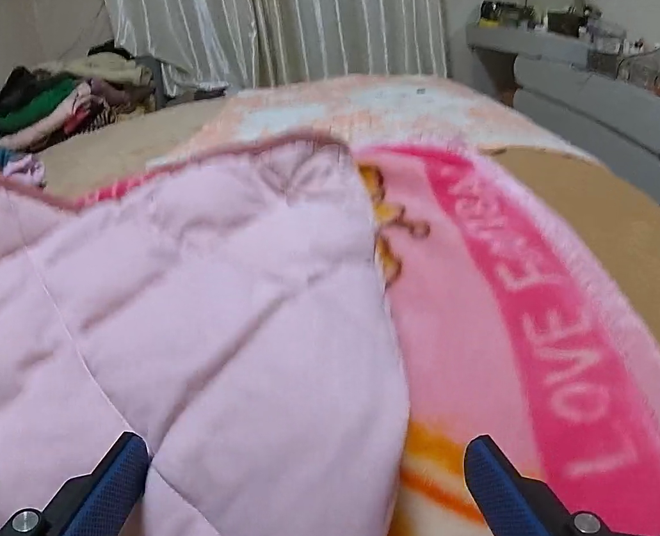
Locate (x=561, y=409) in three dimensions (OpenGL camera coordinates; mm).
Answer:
(131, -73, -181)

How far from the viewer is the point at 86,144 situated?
47.71 inches

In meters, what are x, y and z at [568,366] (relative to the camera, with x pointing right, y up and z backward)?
(0.148, -0.055, -0.204)

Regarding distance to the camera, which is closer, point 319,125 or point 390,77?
point 319,125

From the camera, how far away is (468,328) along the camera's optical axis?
0.794 ft

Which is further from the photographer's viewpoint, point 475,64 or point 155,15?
point 475,64

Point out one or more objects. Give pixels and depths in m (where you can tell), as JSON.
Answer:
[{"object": "pink blanket", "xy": [585, 352], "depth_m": 0.211}, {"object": "pink quilted jacket", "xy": [156, 352]}]

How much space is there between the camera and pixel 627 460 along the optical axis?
0.145 m

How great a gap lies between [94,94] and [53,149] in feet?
1.692

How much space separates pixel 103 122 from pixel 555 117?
7.123 ft

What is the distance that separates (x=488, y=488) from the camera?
0.300 ft

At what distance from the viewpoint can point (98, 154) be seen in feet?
3.242

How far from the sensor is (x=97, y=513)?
0.071m

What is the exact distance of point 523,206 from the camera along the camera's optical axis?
1.195 feet

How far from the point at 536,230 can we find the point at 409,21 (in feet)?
7.934

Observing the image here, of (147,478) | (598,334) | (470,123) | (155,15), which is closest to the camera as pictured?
(147,478)

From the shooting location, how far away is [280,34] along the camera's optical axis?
6.972 ft

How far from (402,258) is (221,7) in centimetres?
248.4
